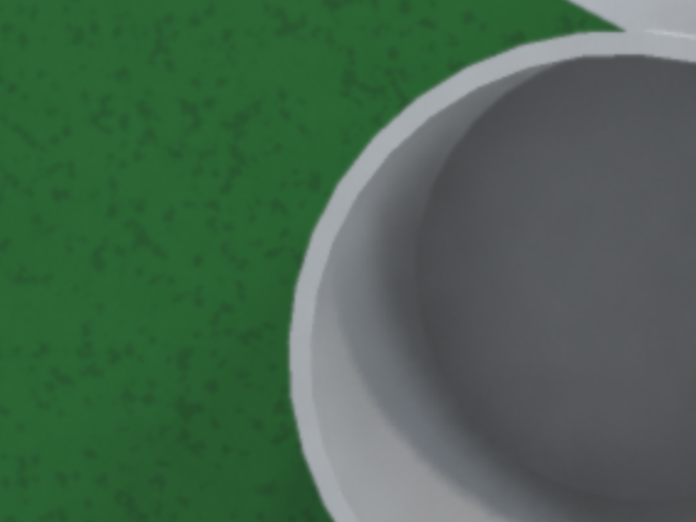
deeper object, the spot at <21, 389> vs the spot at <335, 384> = the spot at <21, 389>
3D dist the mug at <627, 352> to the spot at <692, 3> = 7 cm
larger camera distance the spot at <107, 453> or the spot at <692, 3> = the spot at <107, 453>
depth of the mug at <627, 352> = 27 cm
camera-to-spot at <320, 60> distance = 28 cm
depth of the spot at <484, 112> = 27 cm
